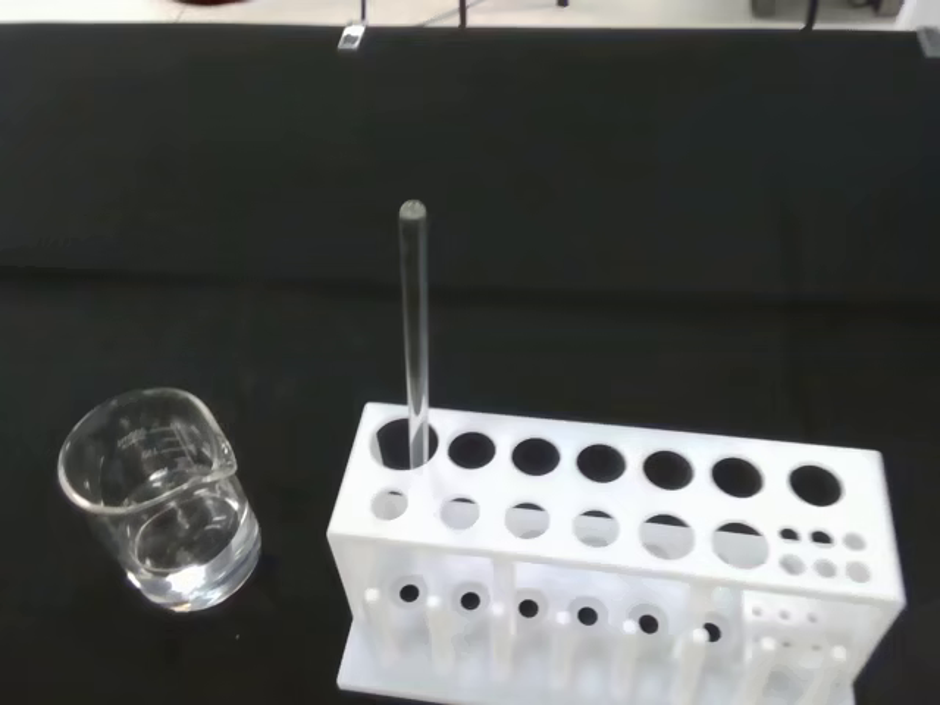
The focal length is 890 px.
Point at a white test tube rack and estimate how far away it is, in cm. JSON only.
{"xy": [617, 558], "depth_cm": 35.7}
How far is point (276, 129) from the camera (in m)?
0.72
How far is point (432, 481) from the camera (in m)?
0.39
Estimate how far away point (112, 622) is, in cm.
44.5
